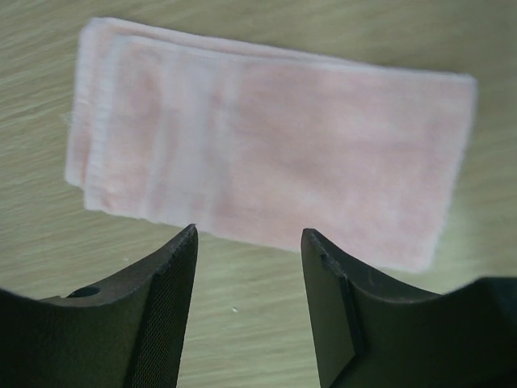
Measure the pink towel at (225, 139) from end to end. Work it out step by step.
Physical size: about 39.4 cm
Endpoints: (73, 115), (455, 176)
Size in the image = sqrt((455 - 73)^2 + (176 - 115)^2) = 387 px
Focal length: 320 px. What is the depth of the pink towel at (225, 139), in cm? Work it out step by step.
Distance from the camera = focal length * physical size / size in the image = 320 * 39.4 / 387 = 32.6 cm
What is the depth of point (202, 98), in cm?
30.3
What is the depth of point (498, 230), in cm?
30.3
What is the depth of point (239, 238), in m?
0.32
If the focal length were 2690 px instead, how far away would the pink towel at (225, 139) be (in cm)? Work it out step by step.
Distance from the camera = focal length * physical size / size in the image = 2690 * 39.4 / 387 = 273.9 cm
